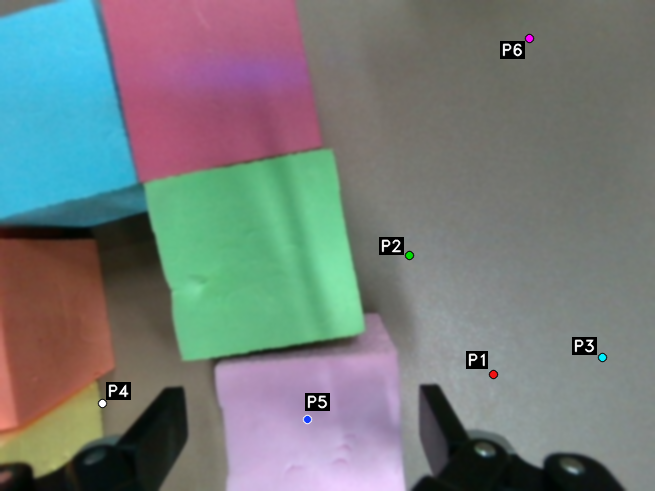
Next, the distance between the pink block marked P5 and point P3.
approximately 14.8cm

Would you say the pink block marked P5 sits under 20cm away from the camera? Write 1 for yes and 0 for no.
1

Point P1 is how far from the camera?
approximately 18.4cm

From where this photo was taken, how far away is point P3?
approximately 18.4cm

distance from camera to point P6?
approximately 17.9cm

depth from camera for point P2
approximately 18.3cm

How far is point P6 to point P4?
approximately 26.1cm

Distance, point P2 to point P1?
approximately 6.9cm

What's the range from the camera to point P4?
approximately 18.5cm

